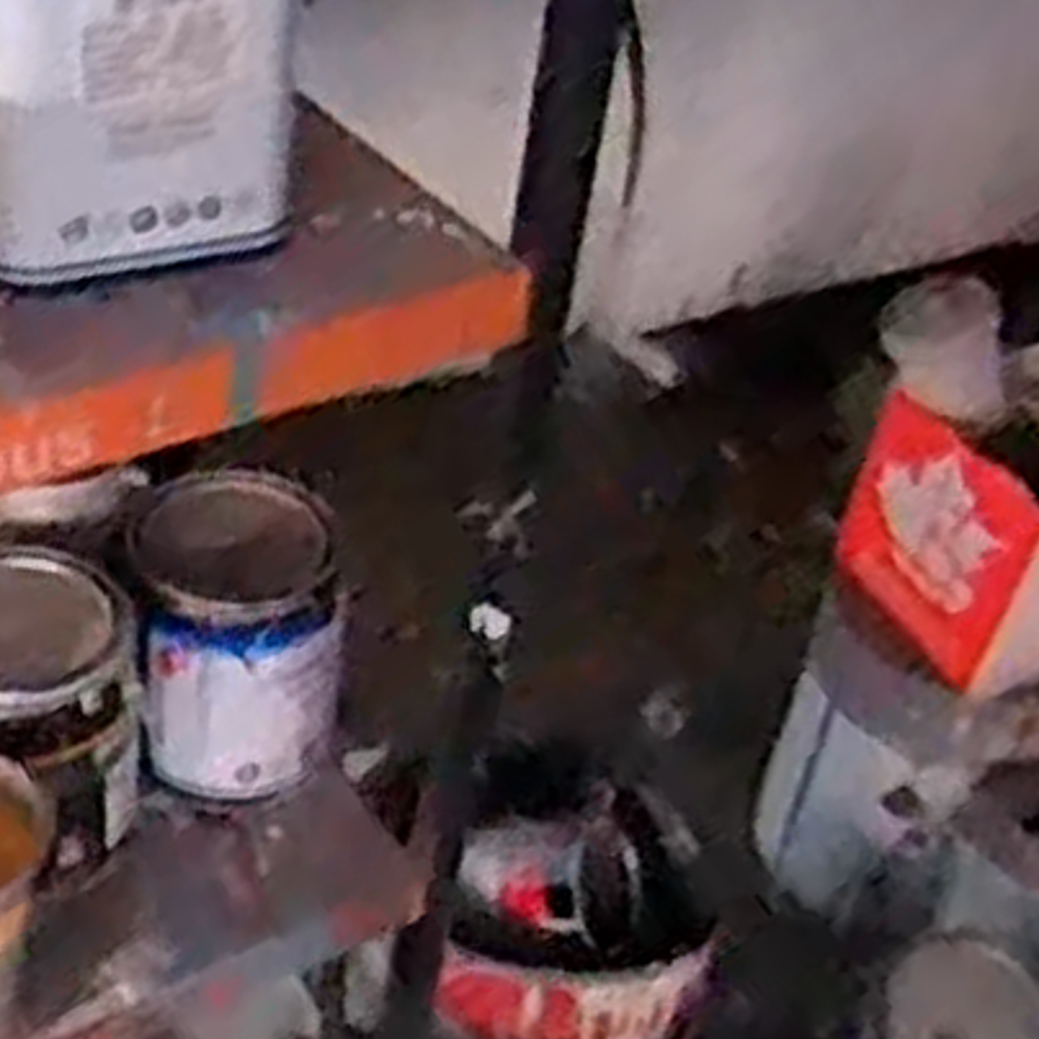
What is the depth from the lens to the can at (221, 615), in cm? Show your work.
Edges: (223, 467), (259, 801)
Actual span parallel to the image plane ≈ 16.6 cm
Span in pixels = √((259 - 223)² + (801 - 467)²) = 336 px
Focal length ≈ 1930 px
Distance from the camera = focal length × actual span / span in pixels = 1930 × 16.6 / 336 = 95.4 cm
